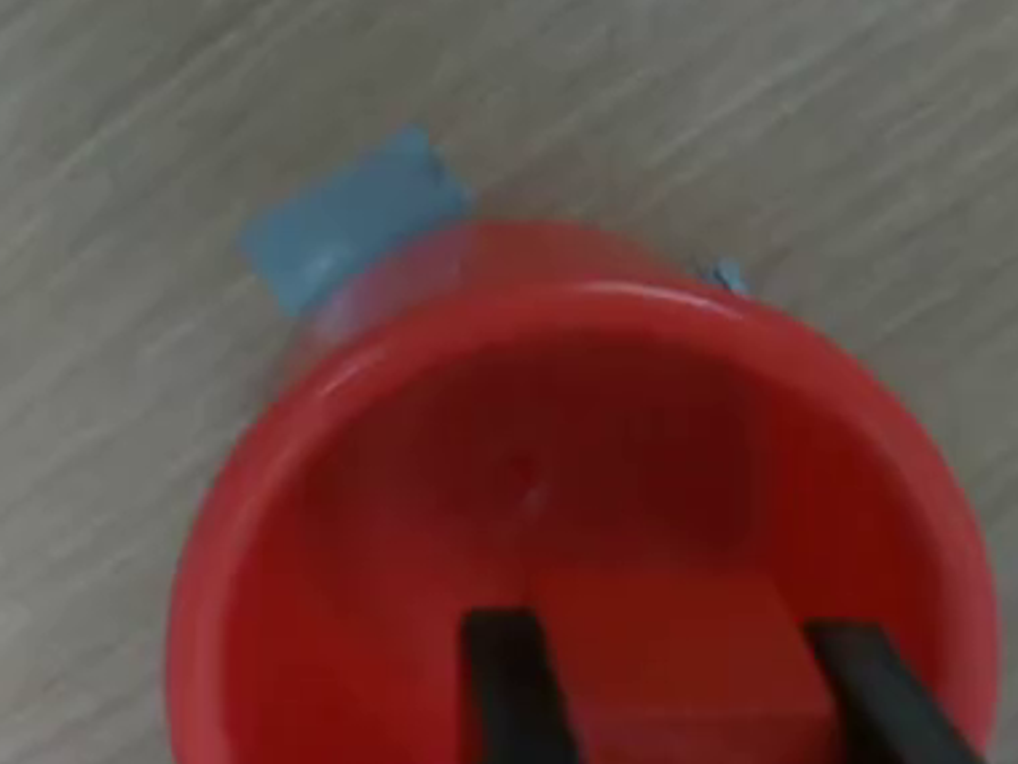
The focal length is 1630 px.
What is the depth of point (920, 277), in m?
0.258
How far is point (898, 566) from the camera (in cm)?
20.0
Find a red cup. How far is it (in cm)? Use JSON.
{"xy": [523, 414], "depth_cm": 25.5}
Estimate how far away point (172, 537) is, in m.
0.263
